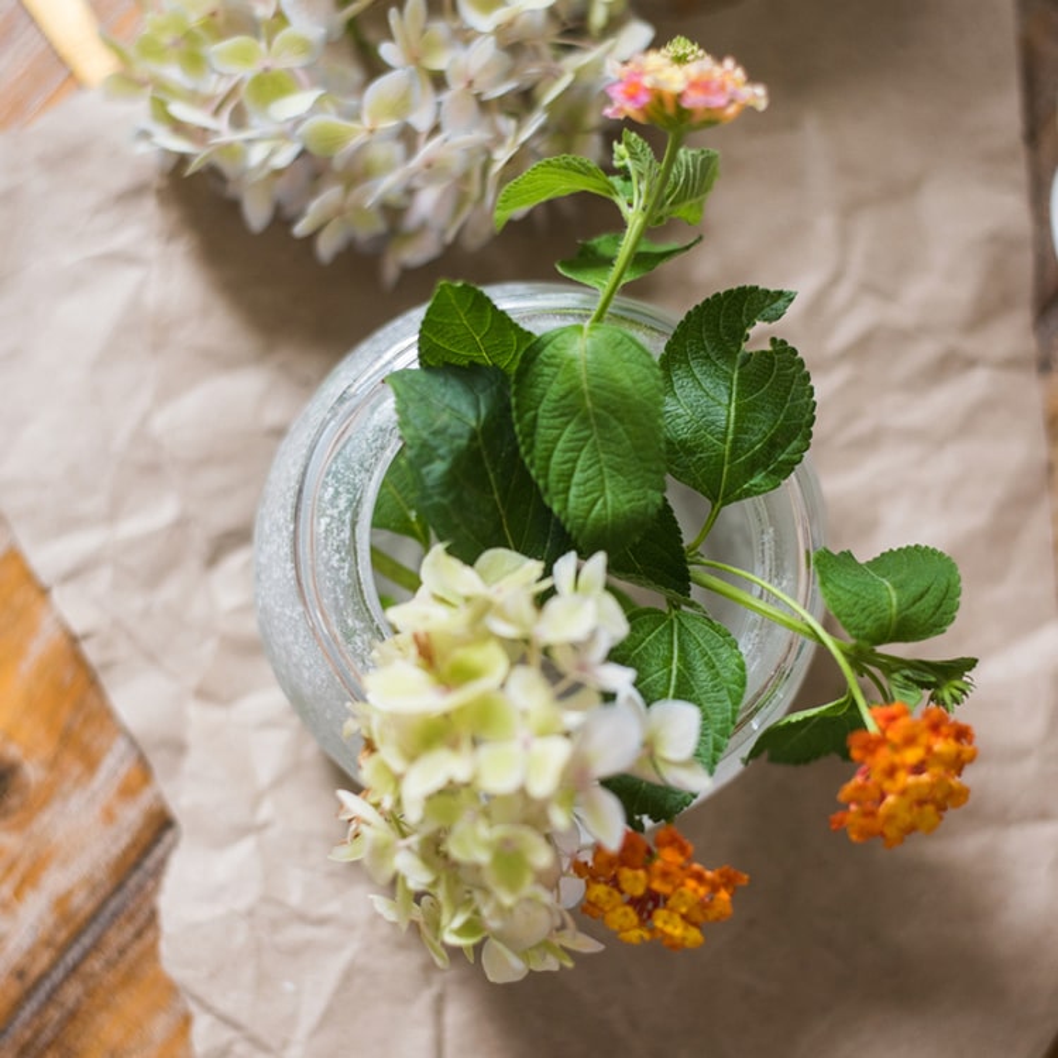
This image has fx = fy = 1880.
<question>Range to the green stem at 638,227? No need to be exact.</question>
<answer>371 mm</answer>
<question>What is the Euclidean distance between the green stem at 638,227 and the green leaf at 591,432? No need to be exact.</question>
<answer>42 mm</answer>
<question>Distance, the spot at 195,670 to the orange lantana flower at 656,890? No need to be exact.</question>
<answer>200 mm</answer>
<question>More than 600 mm between the camera and the hydrangea cluster at 501,754? Reply YES or NO.</question>
<answer>NO</answer>
<question>The green leaf at 591,432 — depth? No need to be exact.</question>
<answer>383 mm</answer>
<question>The orange lantana flower at 656,890: more than 300 mm from the lens or not? Reply YES or NO.</question>
<answer>YES</answer>
<question>Depth order question: does the glass vase come after the spot at 179,842 going away from the camera? Reply YES or NO.</question>
<answer>NO</answer>
